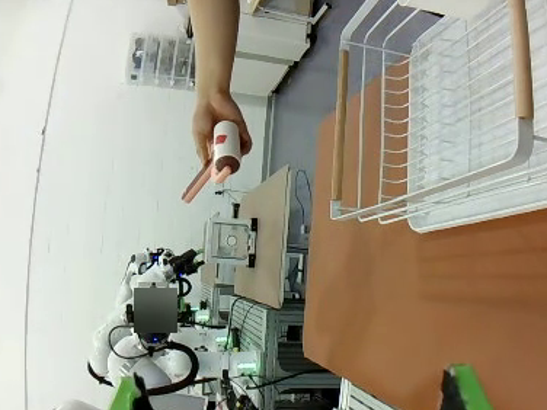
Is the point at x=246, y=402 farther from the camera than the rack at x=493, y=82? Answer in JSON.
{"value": true}
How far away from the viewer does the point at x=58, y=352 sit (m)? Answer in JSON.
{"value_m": 3.5}
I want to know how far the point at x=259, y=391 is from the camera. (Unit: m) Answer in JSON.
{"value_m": 1.9}
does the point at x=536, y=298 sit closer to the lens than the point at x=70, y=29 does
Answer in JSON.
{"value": true}
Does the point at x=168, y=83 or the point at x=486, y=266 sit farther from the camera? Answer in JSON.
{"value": "point at x=168, y=83"}
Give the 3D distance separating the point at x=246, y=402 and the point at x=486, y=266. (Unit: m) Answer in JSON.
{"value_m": 1.6}
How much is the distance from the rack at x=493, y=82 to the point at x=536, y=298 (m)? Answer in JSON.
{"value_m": 0.3}
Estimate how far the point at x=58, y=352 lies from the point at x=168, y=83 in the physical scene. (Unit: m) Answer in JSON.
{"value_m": 2.2}
